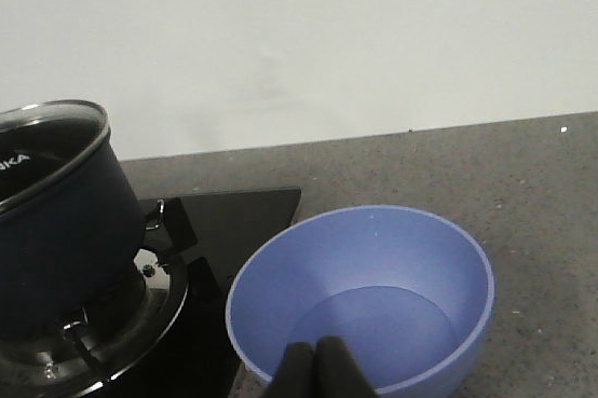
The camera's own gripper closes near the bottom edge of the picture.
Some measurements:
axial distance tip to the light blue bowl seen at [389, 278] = 230 mm
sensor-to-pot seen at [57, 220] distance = 310 mm
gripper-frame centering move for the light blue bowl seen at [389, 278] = 52 mm right, 84 mm down
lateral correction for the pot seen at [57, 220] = 149 mm left
